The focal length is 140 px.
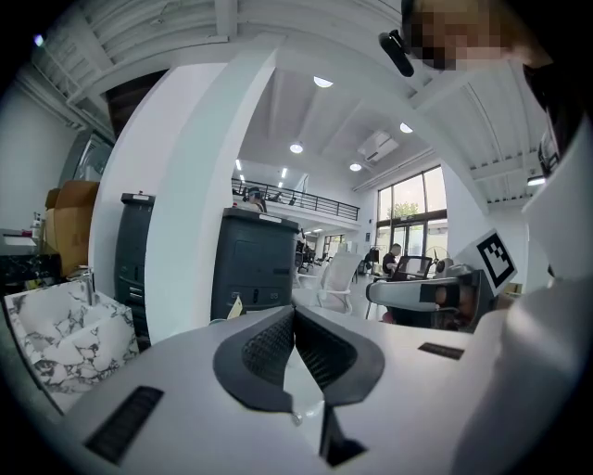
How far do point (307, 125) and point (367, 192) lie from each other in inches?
168.52

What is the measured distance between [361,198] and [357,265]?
6.708 metres

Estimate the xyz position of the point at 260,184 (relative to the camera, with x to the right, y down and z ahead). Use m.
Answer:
(-1.488, -2.314, 5.759)

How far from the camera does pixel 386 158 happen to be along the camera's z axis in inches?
192.47

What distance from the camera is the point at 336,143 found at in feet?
16.160

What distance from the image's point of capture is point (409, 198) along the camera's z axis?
4570mm

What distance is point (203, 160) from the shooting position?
412 millimetres

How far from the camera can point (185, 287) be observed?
0.390 m

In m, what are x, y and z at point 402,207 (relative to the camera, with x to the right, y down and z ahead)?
(4.423, -1.238, 4.862)

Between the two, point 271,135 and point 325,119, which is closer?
point 325,119

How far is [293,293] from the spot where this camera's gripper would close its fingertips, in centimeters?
112.4

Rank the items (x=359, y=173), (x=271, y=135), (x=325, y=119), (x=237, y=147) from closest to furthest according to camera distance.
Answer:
(x=237, y=147) < (x=325, y=119) < (x=271, y=135) < (x=359, y=173)

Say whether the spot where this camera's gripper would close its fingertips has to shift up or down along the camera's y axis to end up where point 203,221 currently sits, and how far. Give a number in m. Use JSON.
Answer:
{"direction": "up", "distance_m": 0.109}

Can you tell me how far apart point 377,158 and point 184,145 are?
6741 mm

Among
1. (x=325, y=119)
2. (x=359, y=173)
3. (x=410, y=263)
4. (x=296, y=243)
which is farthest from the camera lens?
(x=359, y=173)

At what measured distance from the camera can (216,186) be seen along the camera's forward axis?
484 mm

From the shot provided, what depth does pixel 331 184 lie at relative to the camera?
6.274 meters

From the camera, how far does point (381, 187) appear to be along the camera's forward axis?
588.8 centimetres

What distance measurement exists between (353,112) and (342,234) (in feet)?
17.470

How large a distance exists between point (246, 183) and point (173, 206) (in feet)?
19.877

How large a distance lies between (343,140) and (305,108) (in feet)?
6.338

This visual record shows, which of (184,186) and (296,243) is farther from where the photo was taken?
(296,243)

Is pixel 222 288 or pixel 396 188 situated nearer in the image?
pixel 222 288

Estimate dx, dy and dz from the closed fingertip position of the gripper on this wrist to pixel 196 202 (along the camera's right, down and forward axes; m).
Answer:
(-0.339, -0.170, 0.298)

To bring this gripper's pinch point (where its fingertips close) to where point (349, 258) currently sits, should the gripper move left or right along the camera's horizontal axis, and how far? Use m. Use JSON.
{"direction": "right", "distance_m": 0.502}

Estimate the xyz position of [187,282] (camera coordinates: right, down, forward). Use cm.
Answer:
(-36.4, 15.3, 39.3)

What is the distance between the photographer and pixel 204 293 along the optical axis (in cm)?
51.8
